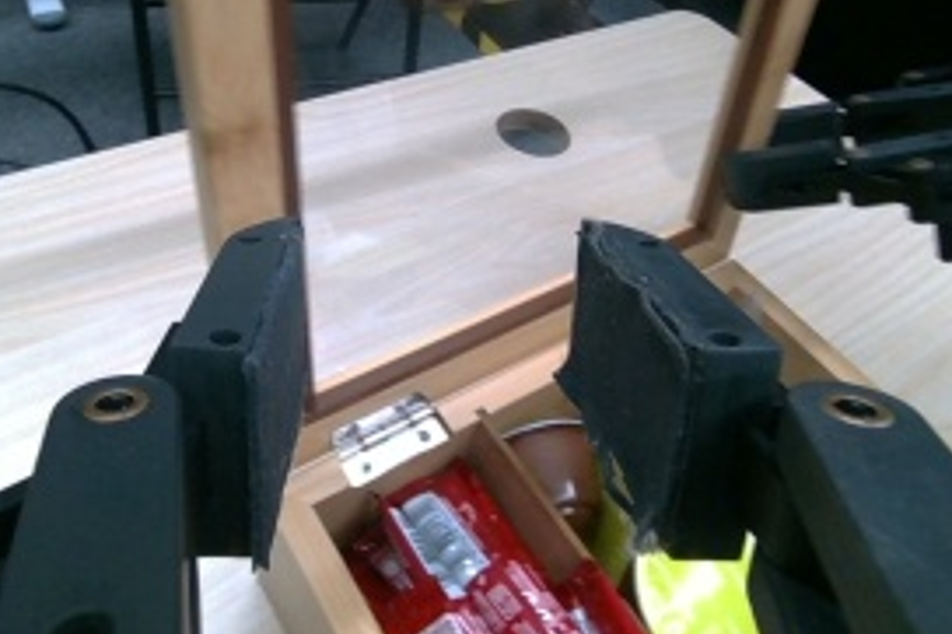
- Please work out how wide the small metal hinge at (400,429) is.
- 1.8 centimeters or so.
